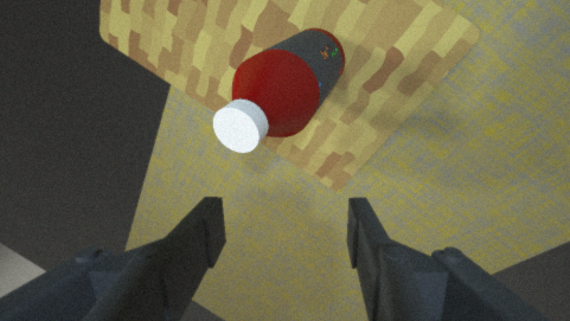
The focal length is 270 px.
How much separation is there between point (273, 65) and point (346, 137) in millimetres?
177

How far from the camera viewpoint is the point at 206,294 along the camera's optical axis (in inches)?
28.76

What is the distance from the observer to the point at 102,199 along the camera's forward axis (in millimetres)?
2292

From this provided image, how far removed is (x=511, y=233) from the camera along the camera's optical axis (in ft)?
1.05

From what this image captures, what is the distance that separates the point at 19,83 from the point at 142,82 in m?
0.97

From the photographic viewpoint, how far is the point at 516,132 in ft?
0.84

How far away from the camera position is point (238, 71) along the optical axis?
7.69 inches

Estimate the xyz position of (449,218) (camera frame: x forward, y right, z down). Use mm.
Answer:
(342, 218, 76)

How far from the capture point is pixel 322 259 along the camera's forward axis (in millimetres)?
487

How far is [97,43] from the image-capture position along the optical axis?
1424 millimetres

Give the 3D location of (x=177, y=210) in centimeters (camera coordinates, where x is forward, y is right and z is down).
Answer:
(56.6, -20.3, 9.4)

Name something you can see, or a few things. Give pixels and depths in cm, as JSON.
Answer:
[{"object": "bottle", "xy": [280, 89], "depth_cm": 17.7}]

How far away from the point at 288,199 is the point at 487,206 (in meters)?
0.27

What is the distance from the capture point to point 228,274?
635mm

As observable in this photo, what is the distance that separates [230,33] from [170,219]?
419 mm
